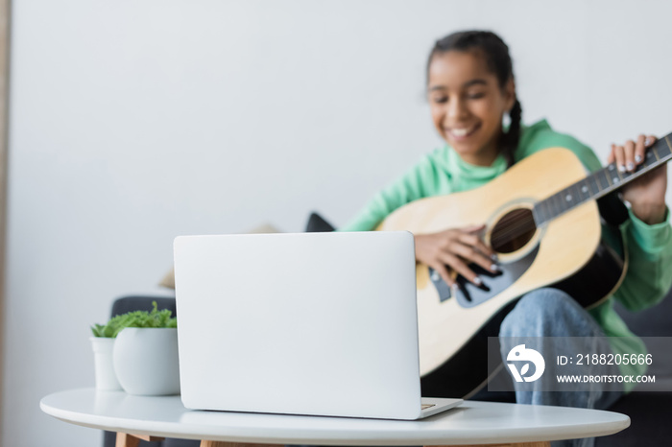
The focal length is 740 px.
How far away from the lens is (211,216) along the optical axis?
8.42 ft

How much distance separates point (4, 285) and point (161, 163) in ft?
2.56

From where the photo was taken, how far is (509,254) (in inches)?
77.9

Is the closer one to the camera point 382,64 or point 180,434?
point 180,434

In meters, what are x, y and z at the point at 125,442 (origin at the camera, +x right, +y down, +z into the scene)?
(-0.31, 0.32, 1.08)

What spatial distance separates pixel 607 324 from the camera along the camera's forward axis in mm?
1979

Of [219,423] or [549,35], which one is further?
[549,35]

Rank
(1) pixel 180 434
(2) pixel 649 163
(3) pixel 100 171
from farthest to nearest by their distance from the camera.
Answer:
1. (3) pixel 100 171
2. (2) pixel 649 163
3. (1) pixel 180 434

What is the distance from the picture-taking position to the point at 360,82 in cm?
244

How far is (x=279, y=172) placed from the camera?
8.22 ft

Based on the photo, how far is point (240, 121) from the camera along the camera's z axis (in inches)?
101

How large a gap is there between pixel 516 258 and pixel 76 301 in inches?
63.8

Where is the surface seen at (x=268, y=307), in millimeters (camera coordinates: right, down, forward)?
(-71, 89, 781)

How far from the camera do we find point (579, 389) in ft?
5.77

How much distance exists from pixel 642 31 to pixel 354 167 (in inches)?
37.0

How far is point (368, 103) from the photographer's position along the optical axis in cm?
242

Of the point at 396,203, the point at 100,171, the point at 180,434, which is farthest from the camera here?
the point at 100,171

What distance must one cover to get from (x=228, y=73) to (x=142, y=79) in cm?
35

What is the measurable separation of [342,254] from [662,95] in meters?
1.62

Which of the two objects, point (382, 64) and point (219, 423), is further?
point (382, 64)

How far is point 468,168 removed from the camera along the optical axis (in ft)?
7.23

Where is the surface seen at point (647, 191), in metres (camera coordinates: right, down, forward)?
(0.81, -0.08, 1.93)

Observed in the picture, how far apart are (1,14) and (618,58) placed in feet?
7.27
